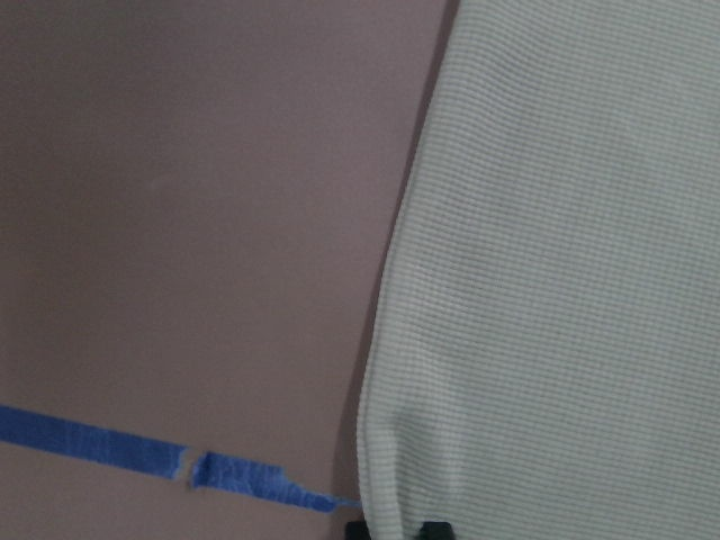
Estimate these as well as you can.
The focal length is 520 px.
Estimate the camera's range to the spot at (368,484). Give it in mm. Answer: Its depth is about 150 mm.
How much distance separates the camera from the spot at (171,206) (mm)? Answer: Maybe 154 mm.
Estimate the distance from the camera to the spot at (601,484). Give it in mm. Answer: Depth: 159 mm.
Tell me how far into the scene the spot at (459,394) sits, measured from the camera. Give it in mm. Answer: The depth is 157 mm.
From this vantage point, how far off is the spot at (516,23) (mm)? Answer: Roughly 160 mm.
